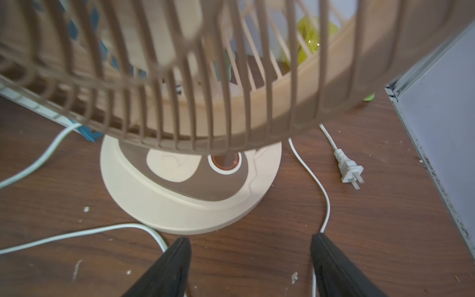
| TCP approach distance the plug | 116 millimeters. |
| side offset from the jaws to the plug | Right by 135 millimeters. |
